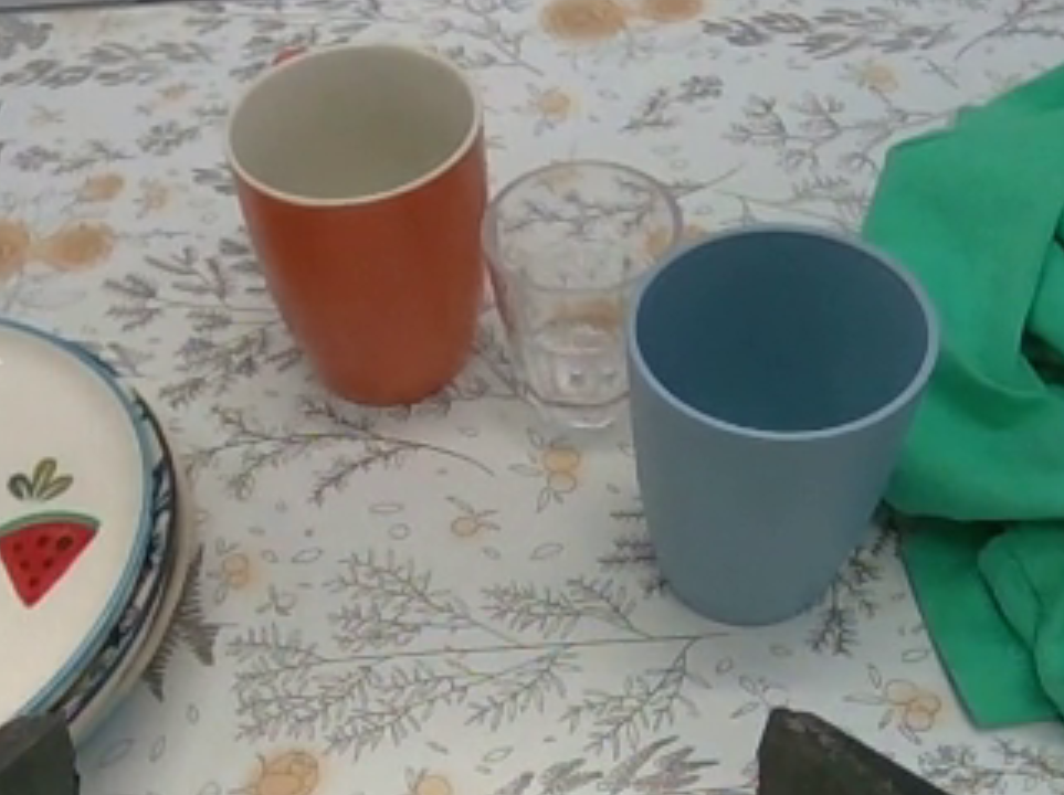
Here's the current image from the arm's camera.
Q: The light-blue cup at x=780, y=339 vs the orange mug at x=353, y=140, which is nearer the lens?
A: the light-blue cup
